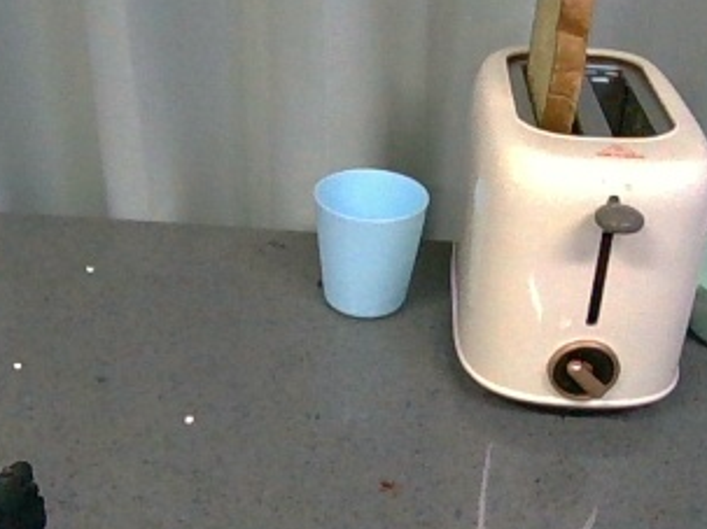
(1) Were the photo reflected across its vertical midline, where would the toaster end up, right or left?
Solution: left
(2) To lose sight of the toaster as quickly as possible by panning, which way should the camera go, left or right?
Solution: left
